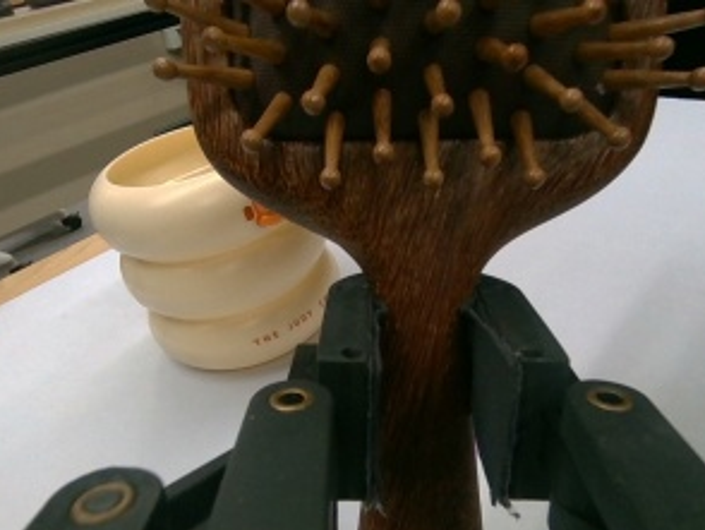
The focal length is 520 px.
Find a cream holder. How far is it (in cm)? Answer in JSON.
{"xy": [231, 272], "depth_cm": 22.0}
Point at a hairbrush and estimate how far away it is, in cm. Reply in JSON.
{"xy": [418, 123], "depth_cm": 8.4}
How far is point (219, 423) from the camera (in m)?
0.231
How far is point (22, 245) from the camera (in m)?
1.844
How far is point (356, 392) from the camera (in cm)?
7.4
